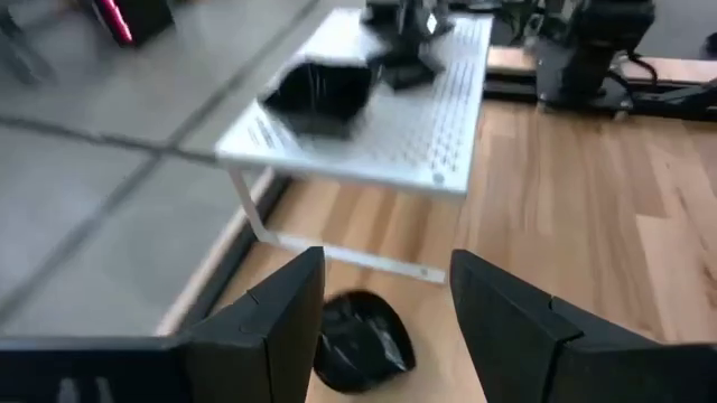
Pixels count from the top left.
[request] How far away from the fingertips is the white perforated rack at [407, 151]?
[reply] 20.3cm.
